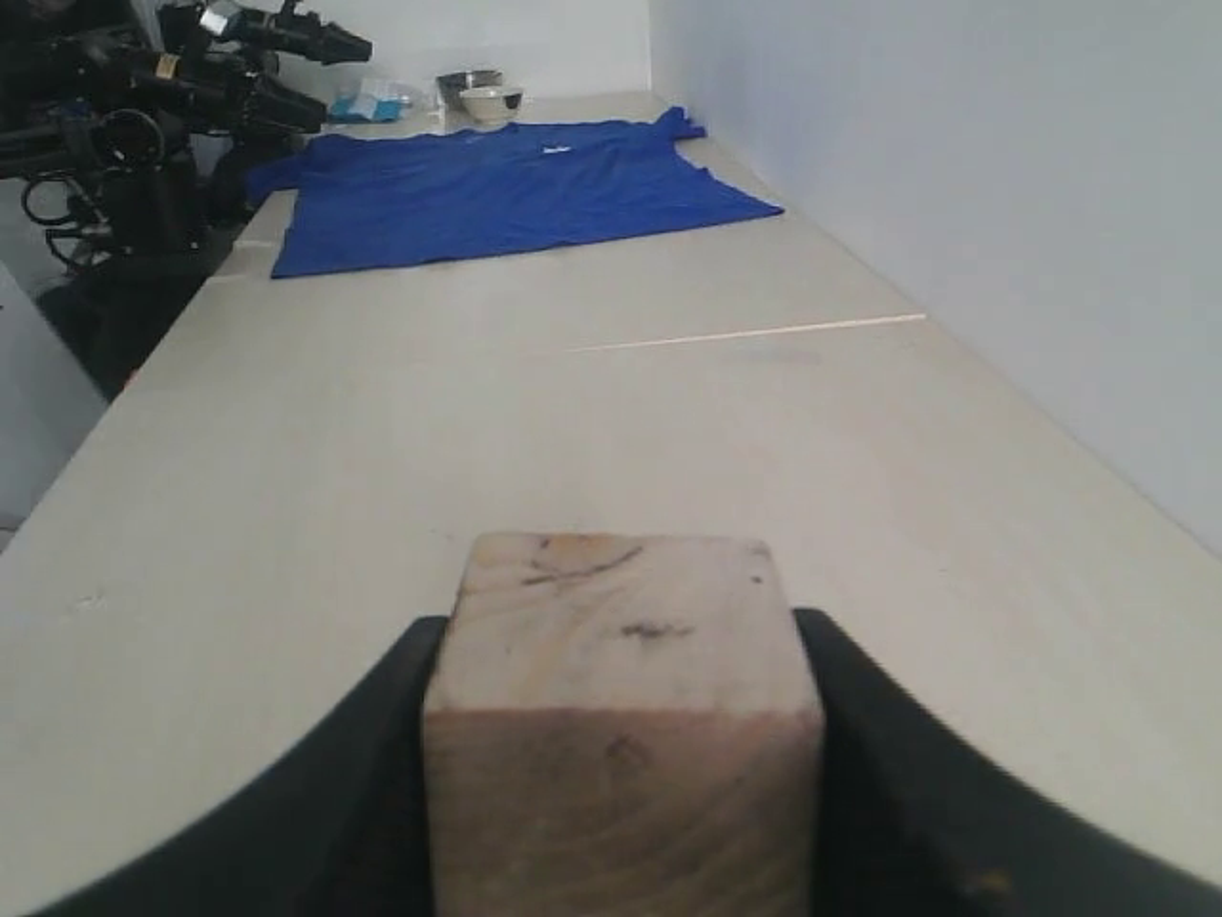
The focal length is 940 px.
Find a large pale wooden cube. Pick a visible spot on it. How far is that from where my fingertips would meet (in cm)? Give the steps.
Where the fingertips would meet: pixel (619, 686), depth ~ 12.0 cm
Large pale wooden cube: pixel (625, 715), depth ~ 8.9 cm
Forward = object depth - fingertip depth = 8.9 - 12.0 = -3.1 cm
Right of the fingertips ~ 0.0 cm
Down from the fingertips ~ -0.6 cm
Straight-line distance = sqrt(forward**2 + right**2 + down**2) = sqrt((-3.1)**2 + 0.0**2 + (-0.6)**2) = 3.2 cm
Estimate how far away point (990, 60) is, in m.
0.70
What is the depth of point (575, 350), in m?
0.81
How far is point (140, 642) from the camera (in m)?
0.50
